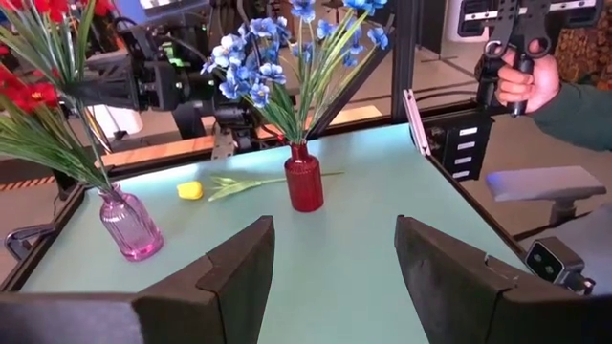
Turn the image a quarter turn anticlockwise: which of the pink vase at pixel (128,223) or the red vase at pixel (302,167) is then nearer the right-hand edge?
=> the pink vase
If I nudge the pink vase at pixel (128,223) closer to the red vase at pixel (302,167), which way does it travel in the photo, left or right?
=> right
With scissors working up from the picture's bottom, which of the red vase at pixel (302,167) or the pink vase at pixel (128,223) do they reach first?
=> the pink vase
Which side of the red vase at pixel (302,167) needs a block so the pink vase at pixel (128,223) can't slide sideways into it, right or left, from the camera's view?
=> left
